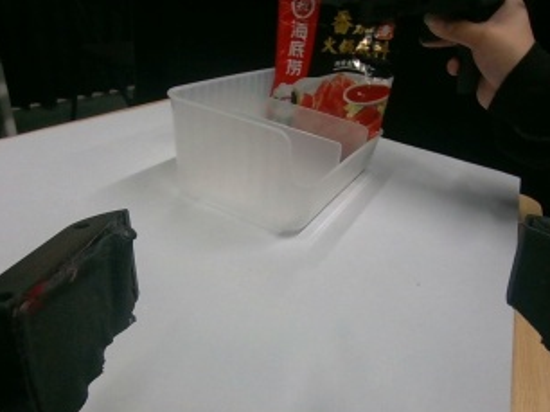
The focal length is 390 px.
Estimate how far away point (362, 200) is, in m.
0.411
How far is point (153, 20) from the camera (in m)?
1.466
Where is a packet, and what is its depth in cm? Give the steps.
Position in the image: (335, 76)
Edges: (275, 71), (391, 81)
Size in pixels = √((391 − 275)² + (81 − 71)²) = 116 px
Real size ≈ 13.6 cm
Distance = focal length × real size ÷ size in pixels = 390 × 13.6 ÷ 116 = 45.7 cm
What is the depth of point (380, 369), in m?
0.229
